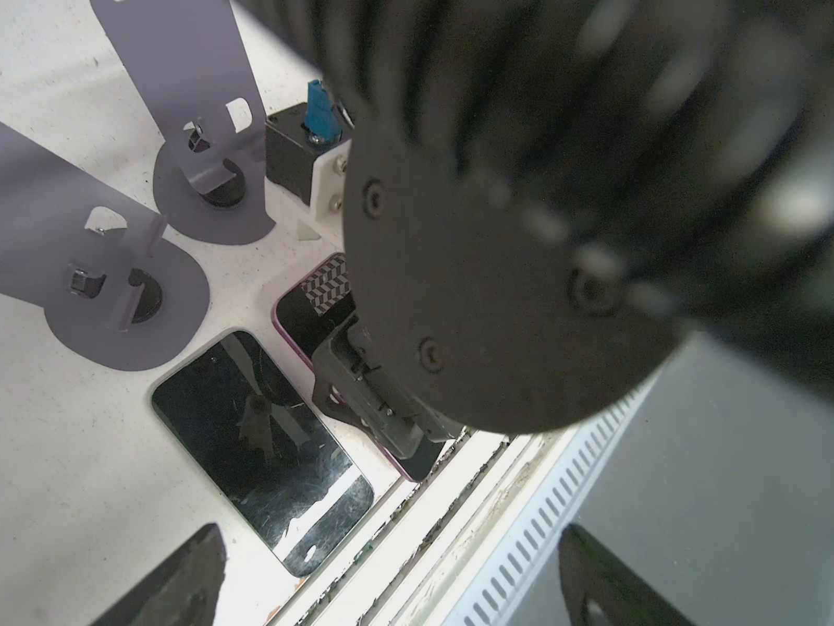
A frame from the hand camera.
Using clock directions with 12 straight ahead, is the black phone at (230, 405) nearer 3 o'clock or 9 o'clock for someone in front of the camera facing it?
[A] 9 o'clock
[B] 3 o'clock
=> B
Suppose the picture were reflected as in a mirror. Where would the black phone sit relative to the gripper, right or left?
[A] left
[B] right
=> B
